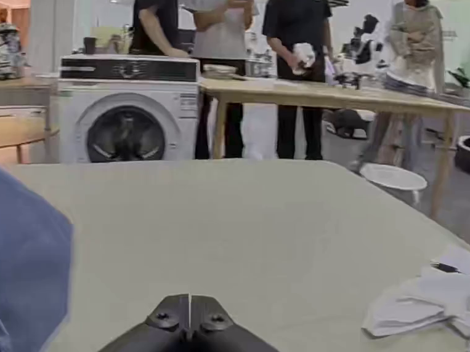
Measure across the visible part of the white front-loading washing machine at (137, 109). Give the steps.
True span ~ 59.2 cm
Endpoints: (57, 108), (198, 110)
Span in the image = sqrt((198 - 57)**2 + (110 - 108)**2) = 141 px
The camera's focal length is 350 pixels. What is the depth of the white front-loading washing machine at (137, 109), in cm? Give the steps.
Distance from the camera = focal length * true span / span in the image = 350 * 59.2 / 141 = 147.0 cm
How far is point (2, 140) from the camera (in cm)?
157.0
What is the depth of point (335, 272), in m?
0.50
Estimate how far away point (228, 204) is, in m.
0.73
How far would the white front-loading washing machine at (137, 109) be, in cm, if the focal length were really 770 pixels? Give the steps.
Distance from the camera = focal length * true span / span in the image = 770 * 59.2 / 141 = 323.3 cm
